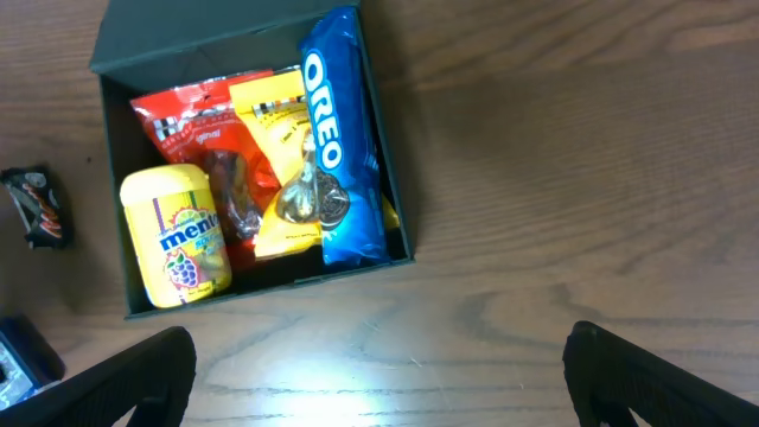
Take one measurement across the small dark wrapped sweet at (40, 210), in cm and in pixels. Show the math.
True size ≈ 8.0 cm
Edge pixels: (21, 167), (58, 248)
Size in the image = √((58 - 21)² + (248 - 167)²) = 89 px
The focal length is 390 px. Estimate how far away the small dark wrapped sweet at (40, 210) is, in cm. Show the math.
Depth = focal length · true size / size in the image = 390 · 8.0 / 89 = 35.1 cm
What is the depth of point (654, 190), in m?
0.310
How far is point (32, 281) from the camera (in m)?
0.346
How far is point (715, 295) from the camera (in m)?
0.298
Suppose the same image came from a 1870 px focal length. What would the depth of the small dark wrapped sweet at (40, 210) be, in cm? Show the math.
Depth = focal length · true size / size in the image = 1870 · 8.0 / 89 = 168.1 cm
